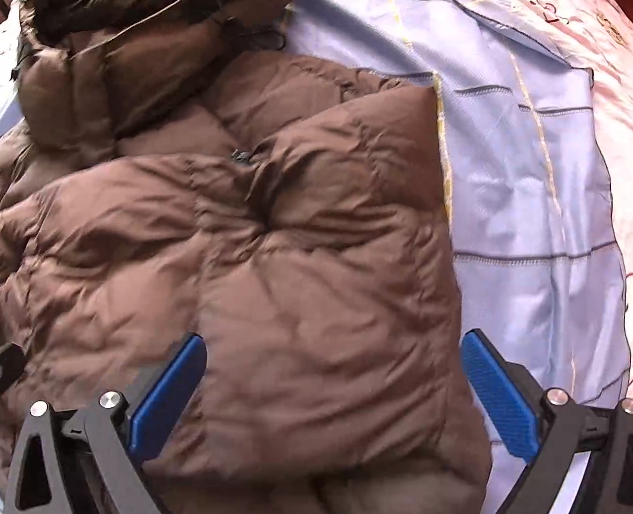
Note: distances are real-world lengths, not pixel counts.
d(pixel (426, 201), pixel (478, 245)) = 81 millimetres
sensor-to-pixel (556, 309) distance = 208 millimetres
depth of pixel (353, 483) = 157 millimetres
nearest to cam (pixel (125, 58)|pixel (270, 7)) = Pixel (125, 58)
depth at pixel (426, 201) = 175 millimetres
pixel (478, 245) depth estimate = 220 millimetres
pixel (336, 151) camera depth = 164 millimetres
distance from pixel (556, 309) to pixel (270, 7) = 375 millimetres
